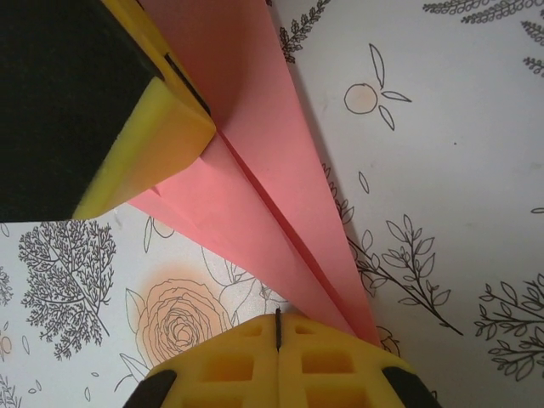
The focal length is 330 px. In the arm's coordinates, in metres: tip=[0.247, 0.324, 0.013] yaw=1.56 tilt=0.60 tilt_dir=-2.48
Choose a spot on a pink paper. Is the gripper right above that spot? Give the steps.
Pink paper: pixel (225, 44)
Spot straight below the gripper: (281, 327)
Offset right in the picture ≈ -0.014 m
Offset up in the picture ≈ 0.083 m
Picture right, in the arm's axes = (cos(yaw), sin(yaw)) = (cos(1.56), sin(1.56)) = (0.011, 1.000)
Picture up, in the arm's axes = (-sin(yaw), cos(yaw)) = (-1.000, 0.011)
Move = offset right × picture right + offset up × picture up = -0.014 × (0.011, 1.000) + 0.083 × (-1.000, 0.011) = (-0.083, -0.013) m
New position = tip + move = (0.247, 0.324) + (-0.083, -0.013) = (0.164, 0.311) m
Distance to move = √((-0.083)² + (-0.013)²) = 0.084 m
Lined up (within 0.02 m)? 0.084 ≥ 0.02, so no
